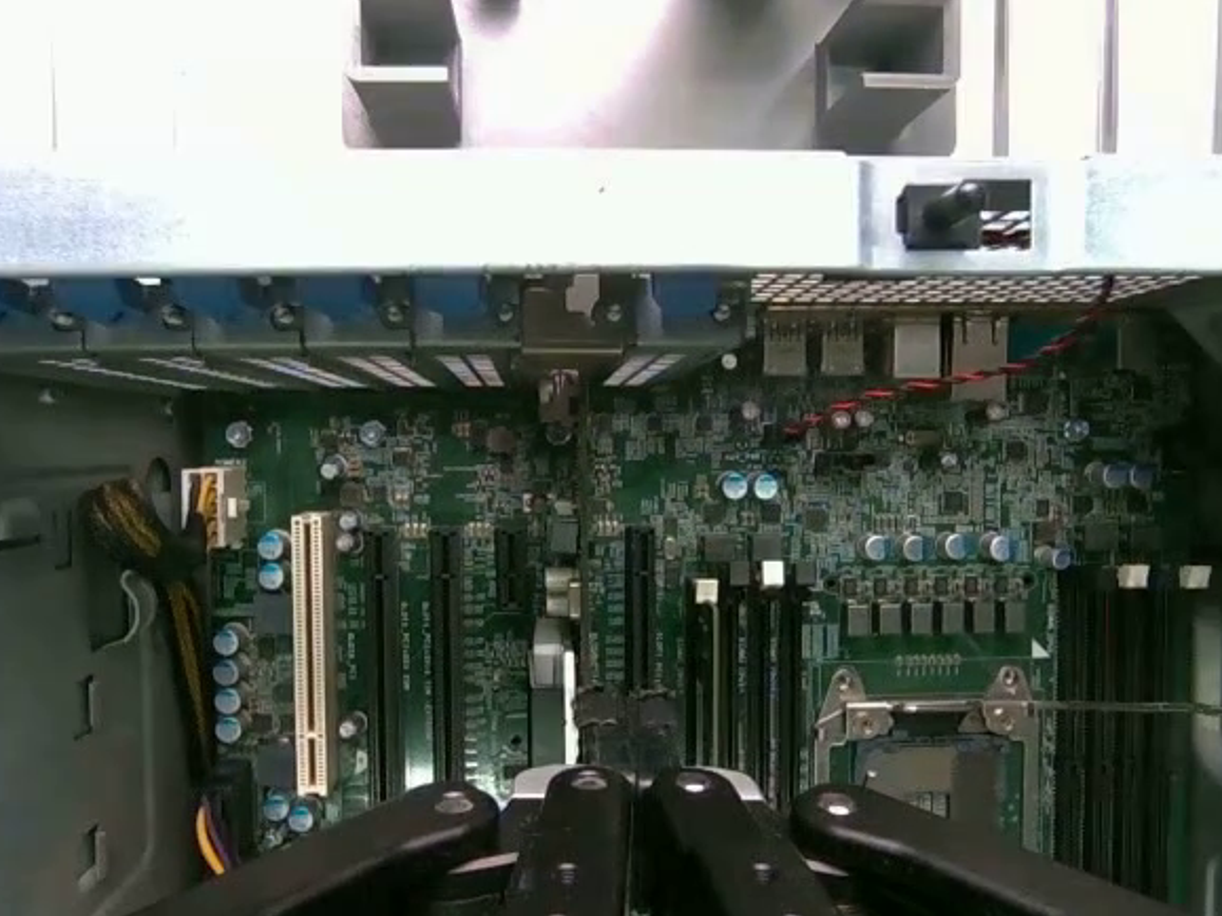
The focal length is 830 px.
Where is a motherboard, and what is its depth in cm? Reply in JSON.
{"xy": [792, 579], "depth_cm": 25.6}
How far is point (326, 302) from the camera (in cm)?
14.5
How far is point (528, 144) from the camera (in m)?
0.277
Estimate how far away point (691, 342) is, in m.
0.158
